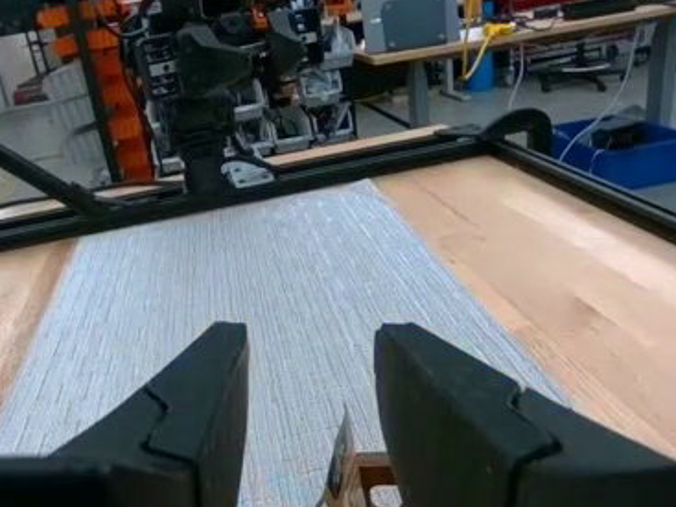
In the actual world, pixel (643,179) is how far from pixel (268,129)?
1702 millimetres
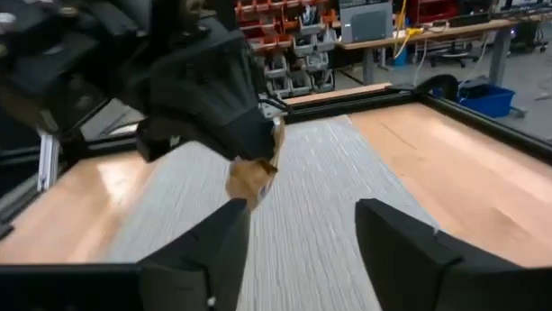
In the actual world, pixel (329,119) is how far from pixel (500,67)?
2806 millimetres
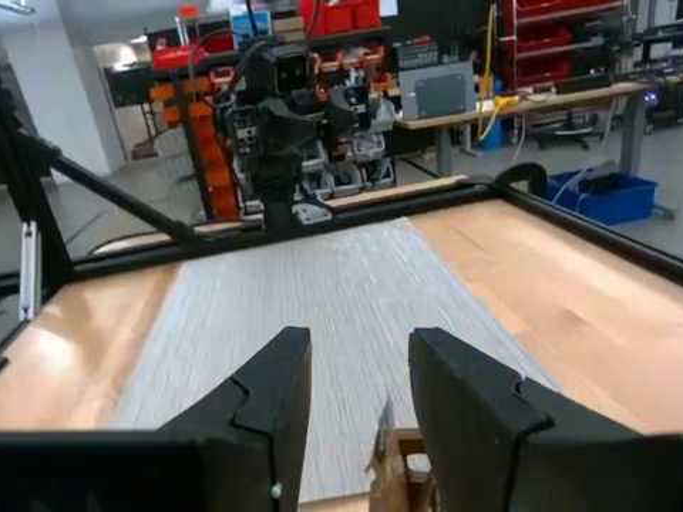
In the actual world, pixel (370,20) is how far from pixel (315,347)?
2115 millimetres
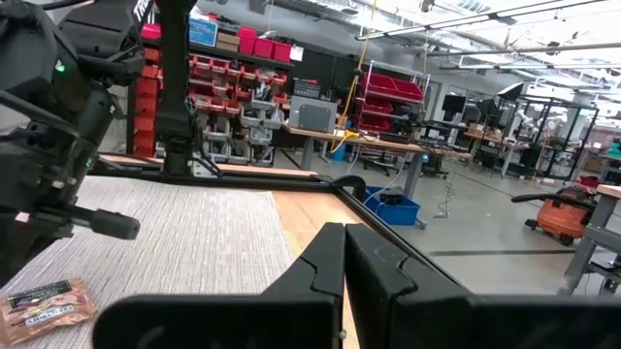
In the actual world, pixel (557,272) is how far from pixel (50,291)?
3257 millimetres
